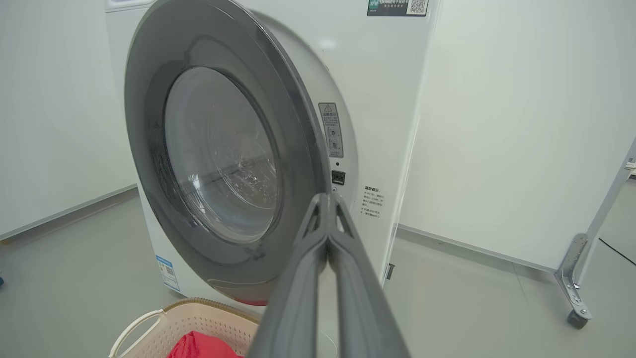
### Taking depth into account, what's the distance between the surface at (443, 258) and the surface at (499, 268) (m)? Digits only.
0.204

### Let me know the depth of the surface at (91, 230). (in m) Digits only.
0.931

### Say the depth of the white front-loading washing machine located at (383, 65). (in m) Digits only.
0.279

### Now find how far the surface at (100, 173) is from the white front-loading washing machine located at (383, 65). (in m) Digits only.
1.211

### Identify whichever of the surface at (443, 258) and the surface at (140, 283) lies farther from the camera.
surface at (443, 258)

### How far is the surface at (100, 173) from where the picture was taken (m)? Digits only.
0.994

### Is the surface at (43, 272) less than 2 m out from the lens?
Yep

